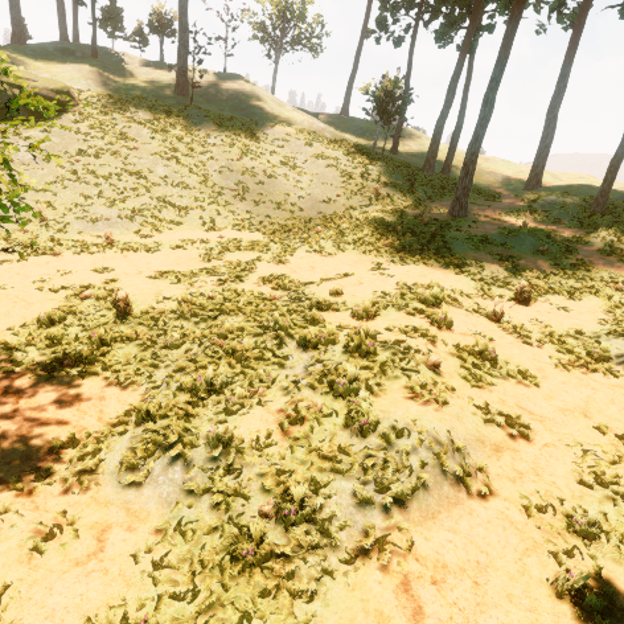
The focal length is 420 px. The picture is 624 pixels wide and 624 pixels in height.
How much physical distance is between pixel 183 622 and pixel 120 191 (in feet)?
78.7

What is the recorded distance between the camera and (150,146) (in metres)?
27.9

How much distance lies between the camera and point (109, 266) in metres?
17.4

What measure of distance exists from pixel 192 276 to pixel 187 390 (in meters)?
7.61

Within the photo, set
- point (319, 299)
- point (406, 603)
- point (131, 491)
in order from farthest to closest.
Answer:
point (319, 299) → point (131, 491) → point (406, 603)

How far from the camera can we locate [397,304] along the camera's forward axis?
12664mm

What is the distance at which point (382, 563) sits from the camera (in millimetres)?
5214

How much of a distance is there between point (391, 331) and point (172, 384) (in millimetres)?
5506

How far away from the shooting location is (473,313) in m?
13.4

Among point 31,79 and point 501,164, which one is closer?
point 31,79

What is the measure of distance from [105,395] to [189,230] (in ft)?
50.2

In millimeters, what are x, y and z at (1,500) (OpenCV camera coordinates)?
(-5004, 3045, 6503)

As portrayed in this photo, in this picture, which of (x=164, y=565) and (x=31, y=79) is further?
(x=31, y=79)

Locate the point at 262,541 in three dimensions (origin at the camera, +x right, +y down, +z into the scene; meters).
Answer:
(-0.70, 3.22, 5.68)

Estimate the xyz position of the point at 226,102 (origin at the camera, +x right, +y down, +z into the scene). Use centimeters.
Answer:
(-779, -1885, 3972)

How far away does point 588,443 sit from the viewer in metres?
8.03

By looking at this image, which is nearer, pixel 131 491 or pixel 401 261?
pixel 131 491

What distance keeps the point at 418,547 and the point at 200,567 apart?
292cm

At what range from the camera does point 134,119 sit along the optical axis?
99.3 ft

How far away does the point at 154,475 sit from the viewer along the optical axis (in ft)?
22.4

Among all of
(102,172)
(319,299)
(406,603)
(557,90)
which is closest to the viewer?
(406,603)

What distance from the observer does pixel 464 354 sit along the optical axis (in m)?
10.2

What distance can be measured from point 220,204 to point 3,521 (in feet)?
71.4
